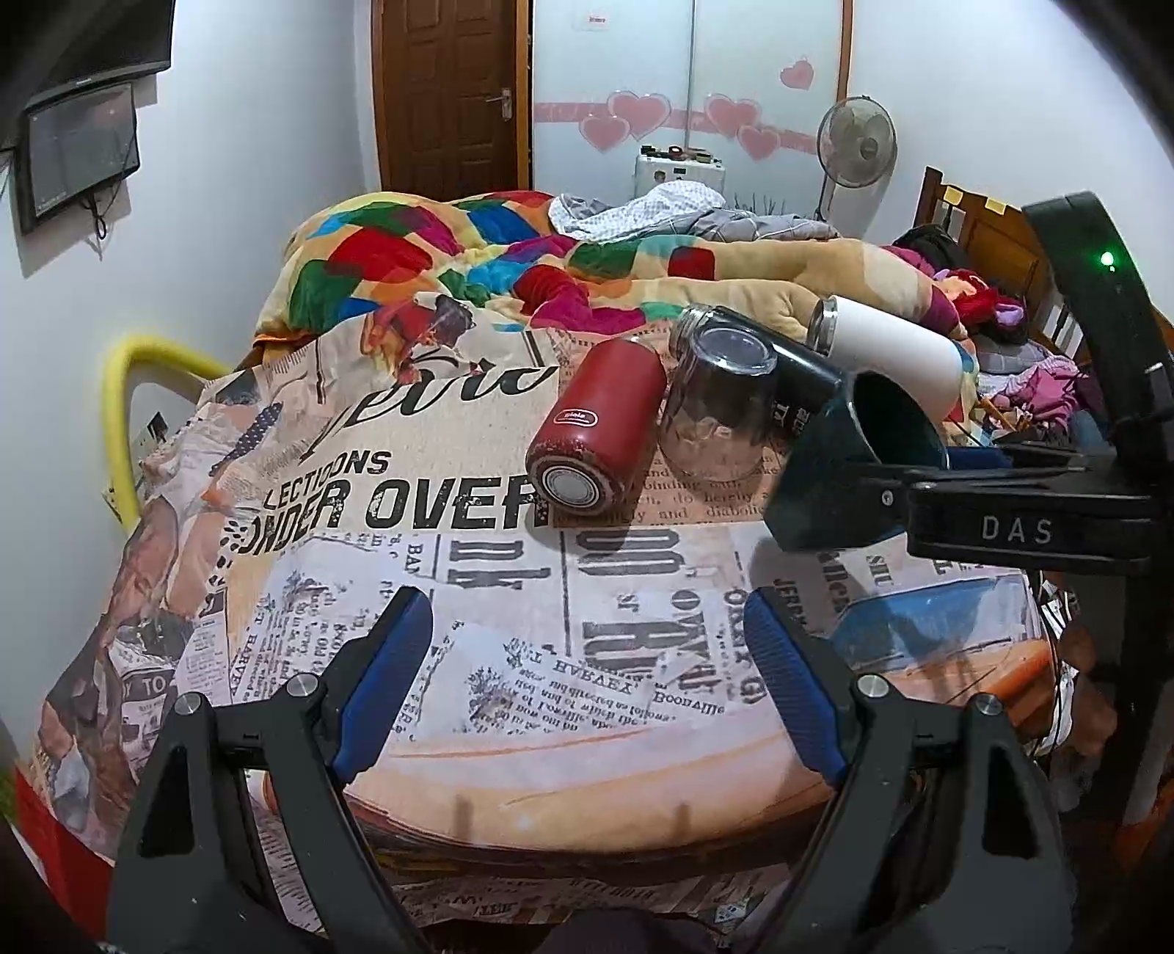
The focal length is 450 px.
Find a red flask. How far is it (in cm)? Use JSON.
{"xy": [585, 455], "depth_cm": 22.7}
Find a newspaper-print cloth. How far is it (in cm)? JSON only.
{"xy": [588, 737], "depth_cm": 18.2}
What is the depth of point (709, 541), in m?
0.257
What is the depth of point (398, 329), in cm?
50.7
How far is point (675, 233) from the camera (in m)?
0.773
